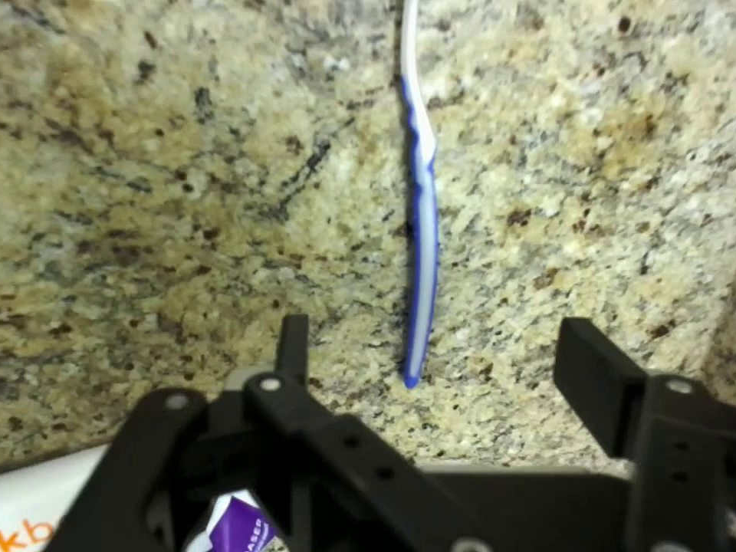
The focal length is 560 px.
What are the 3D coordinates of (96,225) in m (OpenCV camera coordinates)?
(-0.093, -0.018, 0.188)

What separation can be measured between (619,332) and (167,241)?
21.9cm

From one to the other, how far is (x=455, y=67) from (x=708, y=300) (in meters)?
0.19

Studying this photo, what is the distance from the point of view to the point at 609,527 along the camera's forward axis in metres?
0.09

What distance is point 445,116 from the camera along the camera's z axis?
20.4 centimetres

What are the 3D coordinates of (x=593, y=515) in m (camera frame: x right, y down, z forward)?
(0.034, 0.037, 0.088)

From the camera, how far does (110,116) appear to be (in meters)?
0.17

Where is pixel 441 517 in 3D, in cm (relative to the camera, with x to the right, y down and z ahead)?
(1.0, 3.2, 7.5)

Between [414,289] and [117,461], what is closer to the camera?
[117,461]

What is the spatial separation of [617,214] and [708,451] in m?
0.17

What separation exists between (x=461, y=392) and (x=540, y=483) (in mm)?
186

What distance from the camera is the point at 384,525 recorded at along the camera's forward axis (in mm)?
75

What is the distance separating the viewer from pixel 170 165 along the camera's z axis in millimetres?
185

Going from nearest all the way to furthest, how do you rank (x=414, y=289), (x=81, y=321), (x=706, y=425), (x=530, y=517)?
(x=530, y=517), (x=706, y=425), (x=81, y=321), (x=414, y=289)

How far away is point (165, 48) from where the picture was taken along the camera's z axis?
16.8 centimetres

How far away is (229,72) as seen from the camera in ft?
0.58

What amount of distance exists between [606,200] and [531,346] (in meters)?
0.08

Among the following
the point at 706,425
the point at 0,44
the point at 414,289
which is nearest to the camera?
the point at 706,425

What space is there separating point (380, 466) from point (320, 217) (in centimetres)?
13.4

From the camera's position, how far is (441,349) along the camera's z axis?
261mm

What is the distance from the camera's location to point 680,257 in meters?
0.27

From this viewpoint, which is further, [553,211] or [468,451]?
[468,451]

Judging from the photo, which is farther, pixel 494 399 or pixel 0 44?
pixel 494 399
